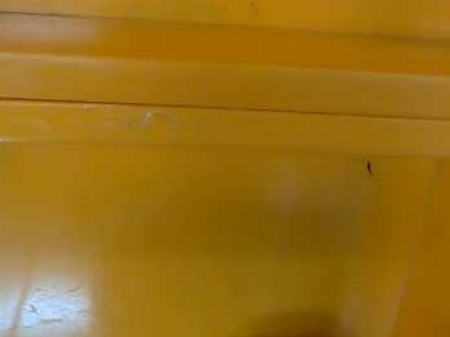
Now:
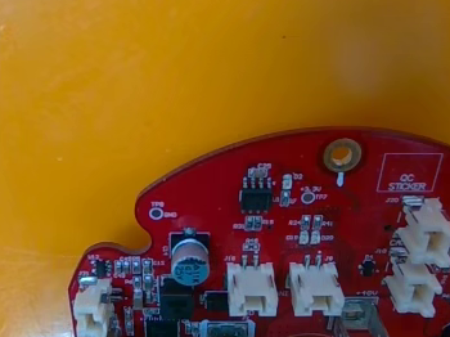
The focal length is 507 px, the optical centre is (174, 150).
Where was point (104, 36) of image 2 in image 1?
[254, 298]
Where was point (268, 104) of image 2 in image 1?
[291, 328]
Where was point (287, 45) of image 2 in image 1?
[304, 314]
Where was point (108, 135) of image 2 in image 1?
[240, 324]
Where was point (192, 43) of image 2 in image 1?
[278, 306]
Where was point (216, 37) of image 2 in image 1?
[285, 307]
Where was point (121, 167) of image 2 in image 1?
[239, 334]
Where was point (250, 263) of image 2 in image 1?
out of view
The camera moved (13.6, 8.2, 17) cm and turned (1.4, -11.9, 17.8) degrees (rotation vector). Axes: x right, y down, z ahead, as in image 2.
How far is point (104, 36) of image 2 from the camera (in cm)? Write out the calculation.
Same point in image 1: (254, 298)
Lens distortion: small
With the camera's turn undone = (254, 298) rotated by (-1.4, 11.9, -17.8) degrees = (414, 271)
Shift in x = 414 - 104 = 310 px
Pixels from centre = 414 - 174 = 240 px
Depth = (focal length * move right - pixels from centre * move ahead) / shift = (507 * 13.6 - 240 * 17) / 310 = (6895.2 - 4080) / 310 = 2815.2 / 310 = 9.1 cm
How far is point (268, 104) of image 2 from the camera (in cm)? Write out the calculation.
Same point in image 1: (291, 328)
Lens distortion: small
With the camera's turn undone = (291, 328) rotated by (-1.4, 11.9, -17.8) degrees = (467, 292)
Shift in x = 467 - 268 = 199 px
Pixels from centre = 467 - 174 = 293 px
Depth = (focal length * move right - pixels from centre * move ahead) / shift = (507 * 13.6 - 293 * 17) / 199 = (6895.2 - 4981) / 199 = 1914.2 / 199 = 9.6 cm
